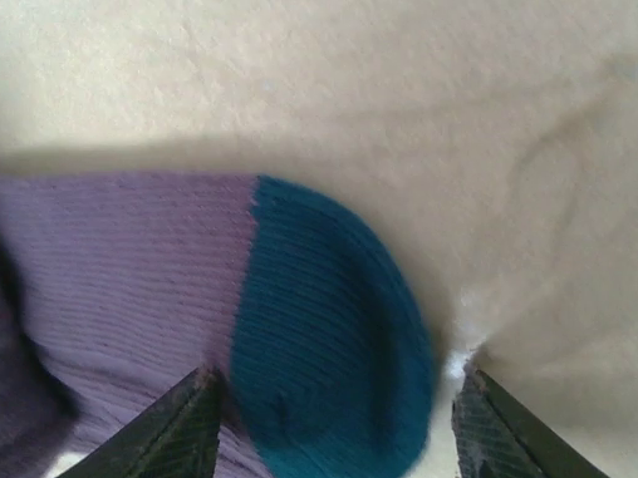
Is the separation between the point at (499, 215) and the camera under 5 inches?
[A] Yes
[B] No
[A]
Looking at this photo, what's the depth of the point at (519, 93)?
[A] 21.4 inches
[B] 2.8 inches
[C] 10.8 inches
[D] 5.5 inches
[B]
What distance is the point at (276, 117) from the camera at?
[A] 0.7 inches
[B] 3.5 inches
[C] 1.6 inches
[B]
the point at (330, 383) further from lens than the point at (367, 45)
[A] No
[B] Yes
[B]
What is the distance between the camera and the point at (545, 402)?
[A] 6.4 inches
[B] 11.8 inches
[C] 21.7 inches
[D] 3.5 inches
[D]
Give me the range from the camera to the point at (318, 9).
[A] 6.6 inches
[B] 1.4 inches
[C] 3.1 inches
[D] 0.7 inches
[C]
